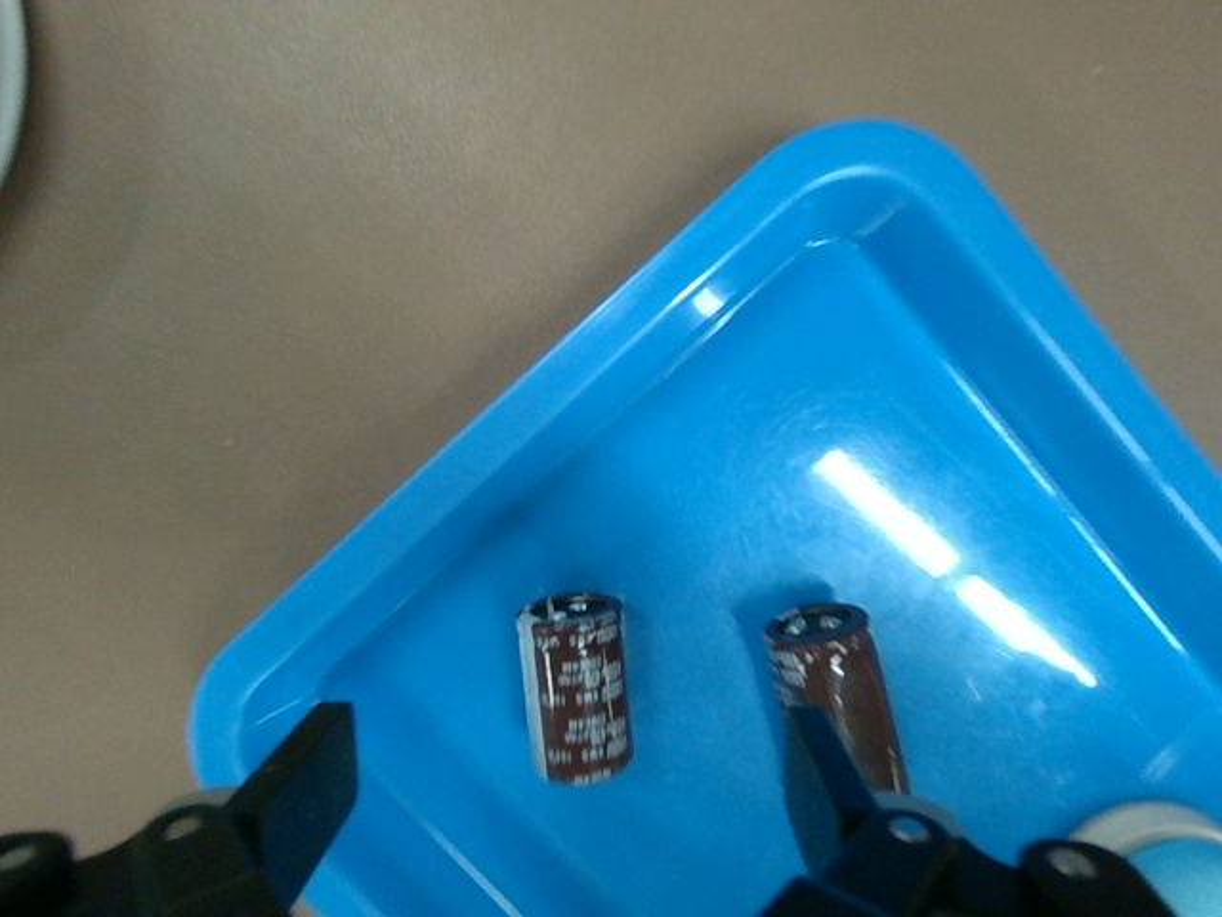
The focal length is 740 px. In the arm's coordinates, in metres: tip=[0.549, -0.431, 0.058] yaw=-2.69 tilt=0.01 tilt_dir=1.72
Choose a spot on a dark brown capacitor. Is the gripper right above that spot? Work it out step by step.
Dark brown capacitor: at (569, 635)
Going straight down, the gripper lands at: (579, 685)
Offset right in the image ≈ -0.002 m
Offset up in the image ≈ 0.014 m
Image right, in the arm's axes = (cos(yaw), sin(yaw)) = (cos(-2.69), sin(-2.69)) = (-0.900, -0.436)
Image up, in the arm's axes = (-sin(yaw), cos(yaw)) = (0.436, -0.900)
Move = offset right × image right + offset up × image up = -0.002 × (-0.900, -0.436) + 0.014 × (0.436, -0.900) = (0.008, -0.012) m
New position = tip + move = (0.549, -0.431) + (0.008, -0.012) = (0.557, -0.443) m
Length of the move = √(0.008² + (-0.012)²) = 0.014 m
Lined up (within 0.02 m)? 0.014 < 0.02, so yes
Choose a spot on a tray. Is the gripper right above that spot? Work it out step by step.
Tray: at (846, 396)
Going straight down, the gripper lands at: (579, 685)
Offset right in the image ≈ 0.079 m
Offset up in the image ≈ 0.075 m
Image right, in the arm's axes = (cos(yaw), sin(yaw)) = (cos(-2.69), sin(-2.69)) = (-0.900, -0.436)
Image up, in the arm's axes = (-sin(yaw), cos(yaw)) = (0.436, -0.900)
Move = offset right × image right + offset up × image up = 0.079 × (-0.900, -0.436) + 0.075 × (0.436, -0.900) = (-0.038, -0.102) m
New position = tip + move = (0.549, -0.431) + (-0.038, -0.102) = (0.511, -0.533) m
Length of the move = √((-0.038)² + (-0.102)²) = 0.109 m
Lined up (within 0.02 m)? 0.109 ≥ 0.02, so no
